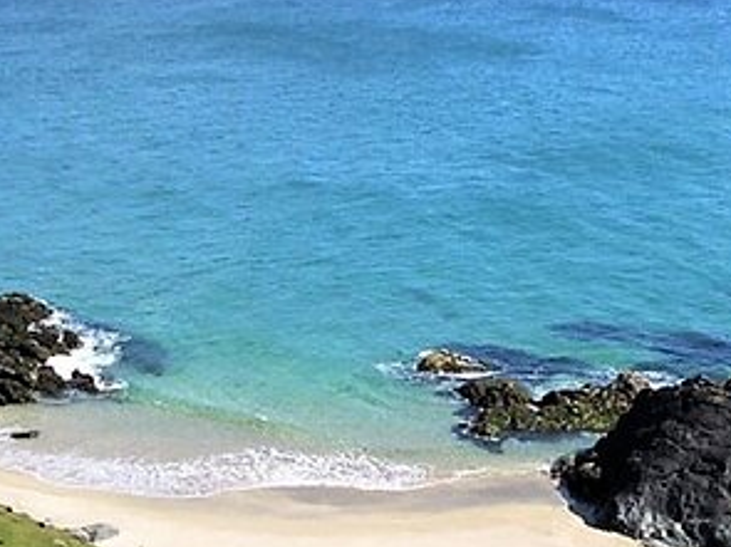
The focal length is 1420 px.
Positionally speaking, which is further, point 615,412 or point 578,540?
point 615,412

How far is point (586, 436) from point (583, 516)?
29.1 feet

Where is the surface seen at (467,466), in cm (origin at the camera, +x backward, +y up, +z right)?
(-7083, -967, 508)

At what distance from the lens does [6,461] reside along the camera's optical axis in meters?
68.5

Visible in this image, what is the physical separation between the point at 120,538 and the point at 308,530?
344 inches

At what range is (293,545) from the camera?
60.6 meters

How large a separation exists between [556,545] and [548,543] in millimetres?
363

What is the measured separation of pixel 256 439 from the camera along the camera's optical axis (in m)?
73.9

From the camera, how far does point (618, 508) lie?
2548 inches

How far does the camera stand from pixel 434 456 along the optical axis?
71.9 metres

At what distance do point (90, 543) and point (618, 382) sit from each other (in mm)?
35131

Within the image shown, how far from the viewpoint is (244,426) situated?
75460mm

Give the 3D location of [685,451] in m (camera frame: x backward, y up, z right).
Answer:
(-66.23, -8.32, 14.87)

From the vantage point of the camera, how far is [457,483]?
6877 cm

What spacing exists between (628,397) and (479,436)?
9214 millimetres

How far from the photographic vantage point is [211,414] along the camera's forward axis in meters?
76.9

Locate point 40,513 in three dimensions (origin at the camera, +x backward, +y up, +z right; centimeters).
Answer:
(-6041, -1034, -1398)

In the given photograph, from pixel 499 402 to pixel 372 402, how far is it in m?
7.16

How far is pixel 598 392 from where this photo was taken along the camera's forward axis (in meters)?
77.7
